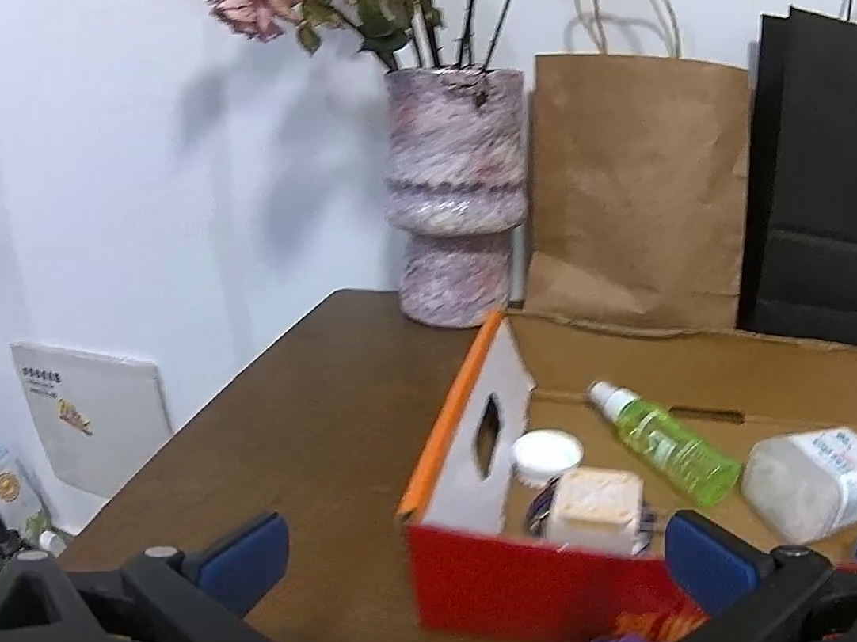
**I need the green spray bottle at the white label. Do I move it left or right in the picture?**
right

**The white label is the target. Which way does the cream square charger have to move in the image to reach it, right or left?**
right

**Ignoring horizontal offset, is the brown paper bag at (x=637, y=191) down or up from the cream square charger in the frame?**
up

**In the camera view, which way is the brown paper bag at (x=637, y=191) from the white label: left or right?**
left

**The cream square charger is staying where it is; to get the brown paper bag at (x=637, y=191) there, must it go farther from the camera or closer to it?**
closer

**The white label is the target. Which way does the white round lid have to move in the image to reach it, right or left?**
right

**Is the green spray bottle too wide for gripper fingers that max out at 1 cm? Write 1 for yes and 0 for no.**
1

**For reaching the white label, does the brown paper bag at (x=637, y=191) go up or down in the picture?**
down

